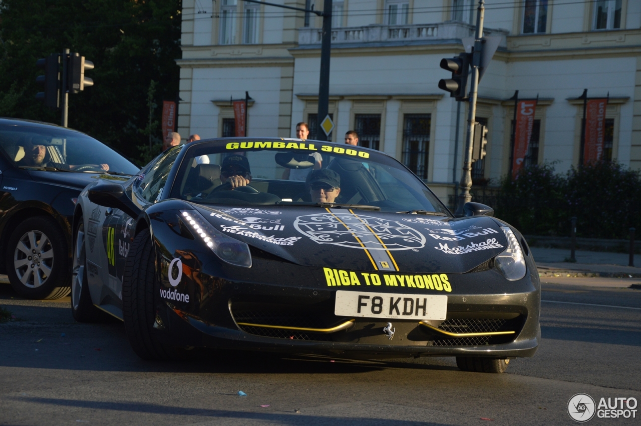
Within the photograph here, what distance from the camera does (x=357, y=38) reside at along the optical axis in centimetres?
3141

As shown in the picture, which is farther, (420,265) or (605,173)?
(605,173)

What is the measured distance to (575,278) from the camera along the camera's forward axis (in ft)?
51.0

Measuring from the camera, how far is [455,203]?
2828 cm

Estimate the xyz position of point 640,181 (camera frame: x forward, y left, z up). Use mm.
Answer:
(23375, -7997, 788)

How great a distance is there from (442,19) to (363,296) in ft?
91.3

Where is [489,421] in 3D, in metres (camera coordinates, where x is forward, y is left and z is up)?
(4.23, -0.76, -0.94)

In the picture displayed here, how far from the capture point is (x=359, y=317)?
4617mm

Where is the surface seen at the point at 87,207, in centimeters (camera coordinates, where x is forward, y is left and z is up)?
(704, 175, 4)

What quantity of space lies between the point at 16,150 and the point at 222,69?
2796 cm

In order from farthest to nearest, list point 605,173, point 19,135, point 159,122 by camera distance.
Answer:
point 159,122
point 605,173
point 19,135

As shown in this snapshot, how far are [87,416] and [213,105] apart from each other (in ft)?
110

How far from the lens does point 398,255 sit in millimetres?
4859

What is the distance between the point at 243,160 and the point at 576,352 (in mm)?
2731

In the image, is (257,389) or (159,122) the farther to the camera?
(159,122)

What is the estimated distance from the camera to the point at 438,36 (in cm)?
2952

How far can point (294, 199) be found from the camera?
5.80 metres

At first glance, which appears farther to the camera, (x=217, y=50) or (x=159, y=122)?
(x=159, y=122)

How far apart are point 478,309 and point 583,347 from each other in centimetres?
248

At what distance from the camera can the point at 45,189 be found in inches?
329

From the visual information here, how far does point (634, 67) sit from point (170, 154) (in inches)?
967

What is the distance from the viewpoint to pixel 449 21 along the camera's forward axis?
29266 mm

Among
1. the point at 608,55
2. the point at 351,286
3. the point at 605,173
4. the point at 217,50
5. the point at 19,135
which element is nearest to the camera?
the point at 351,286
